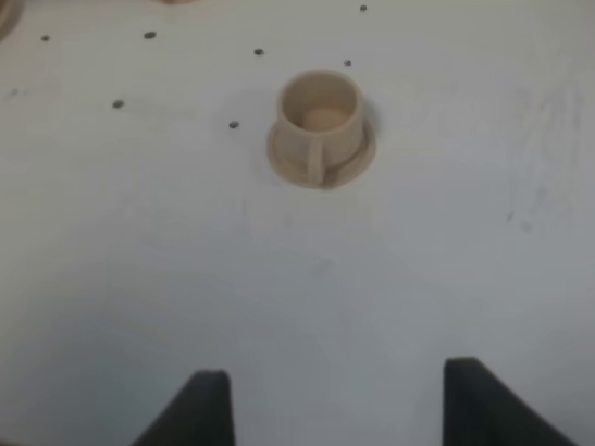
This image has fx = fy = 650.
1. please estimate depth for pixel <308, 19>
Answer in inches. Return JSON.
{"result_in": 20.4}
2. please estimate depth for pixel <113, 290>
Answer in inches. Return JSON.
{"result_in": 15.3}
3. please estimate depth for pixel <336, 438>
Answer in inches. Return JSON.
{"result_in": 13.0}
4. please estimate depth for pixel <27, 344>
Answer in inches. Return JSON.
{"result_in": 14.6}
5. please estimate depth for pixel <579, 416>
Answer in inches. Return JSON.
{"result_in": 12.9}
6. please estimate depth for pixel <475, 3>
Answer in inches. Return JSON.
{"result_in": 20.3}
